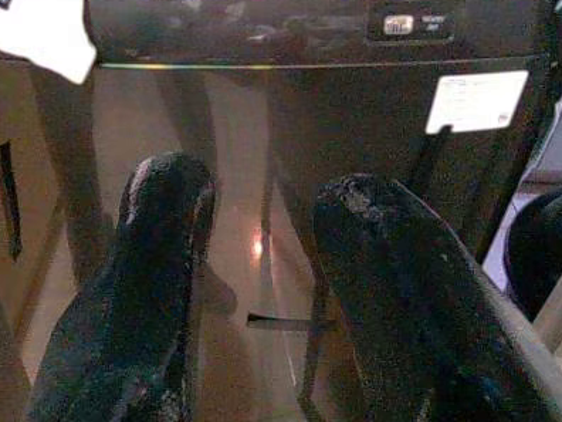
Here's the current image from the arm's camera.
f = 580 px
1. Give the depth of the spot at (503,37) relative to the camera.
Roughly 370 mm from the viewpoint.
2. Give the depth of the spot at (558,36) relative to the camera.
Roughly 376 mm from the viewpoint.
3. Give the depth of the spot at (481,274) relative to the camera.
Roughly 75 mm from the viewpoint.
4. Give the depth of the spot at (175,77) relative to the camera.
Roughly 363 mm from the viewpoint.
